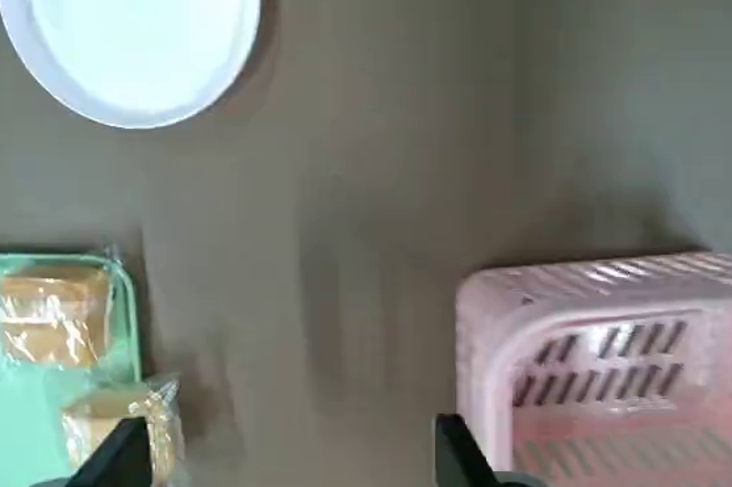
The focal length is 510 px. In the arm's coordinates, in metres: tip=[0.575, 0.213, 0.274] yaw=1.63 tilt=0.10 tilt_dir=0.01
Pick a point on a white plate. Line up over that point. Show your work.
White plate: at (129, 17)
Where the gripper would land: (317, 237)
Gap right in the picture: about -0.138 m
Gap up in the picture: about 0.169 m
Picture right, in the arm's axes = (cos(yaw), sin(yaw)) = (cos(1.63), sin(1.63)) = (-0.059, 0.998)
Picture up, in the arm's axes = (-sin(yaw), cos(yaw)) = (-0.998, -0.059)
Move = gap right * picture right + gap up * picture up = -0.138 * (-0.059, 0.998) + 0.169 * (-0.998, -0.059) = (-0.161, -0.148) m
New position = tip + move = (0.575, 0.213) + (-0.161, -0.148) = (0.414, 0.065) m
Distance to move = sqrt((-0.161)^2 + (-0.148)^2) = 0.219 m
Already lined up (within 0.02 m)? 0.219 >= 0.02, so no
